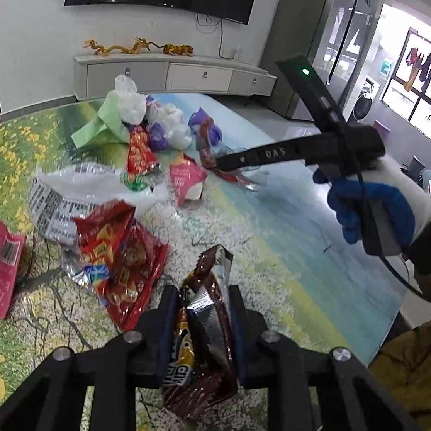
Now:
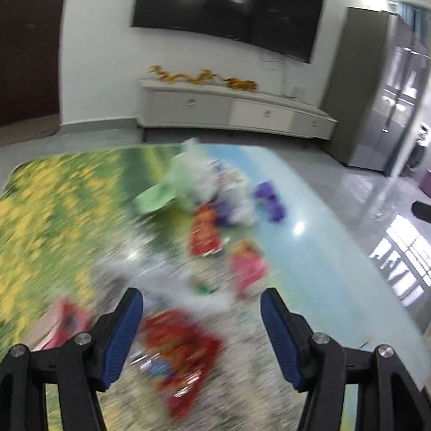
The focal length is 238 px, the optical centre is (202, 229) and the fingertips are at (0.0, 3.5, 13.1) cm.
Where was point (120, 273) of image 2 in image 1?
[51, 184]
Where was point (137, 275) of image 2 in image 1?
[69, 182]
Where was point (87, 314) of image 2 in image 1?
[23, 238]
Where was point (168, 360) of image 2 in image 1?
[105, 264]
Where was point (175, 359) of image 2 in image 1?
[114, 263]
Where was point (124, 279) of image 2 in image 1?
[56, 191]
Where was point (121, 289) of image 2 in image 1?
[55, 207]
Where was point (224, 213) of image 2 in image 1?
[158, 137]
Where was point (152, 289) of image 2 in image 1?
[85, 197]
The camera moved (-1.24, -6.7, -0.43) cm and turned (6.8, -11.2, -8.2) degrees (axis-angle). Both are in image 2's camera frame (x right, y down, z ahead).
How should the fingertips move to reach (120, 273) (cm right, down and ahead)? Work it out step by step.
Same point in image 1: (51, 184)
Lens distortion: too large to triangulate
Depth by eye: about 19.7 cm
Right of the camera: about -7.1 cm
Down from the camera: about 3.8 cm
Offset = (right, down, depth) - fingertips = (-7.1, 3.8, 19.7) - (0.0, 3.5, 13.1) = (-7.1, 0.3, 6.6) cm
If I closed now, would that point be between the fingertips? no
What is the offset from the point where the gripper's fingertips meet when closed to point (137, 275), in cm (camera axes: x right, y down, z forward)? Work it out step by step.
Same point in image 1: (69, 182)
Lens distortion: too large to triangulate
Depth by eye: about 20.0 cm
Right of the camera: about -5.7 cm
Down from the camera: about 4.1 cm
Offset = (right, down, depth) - fingertips = (-5.7, 4.1, 20.0) - (0.0, 3.5, 13.1) = (-5.7, 0.6, 6.9) cm
If I closed now, would that point be between the fingertips? no
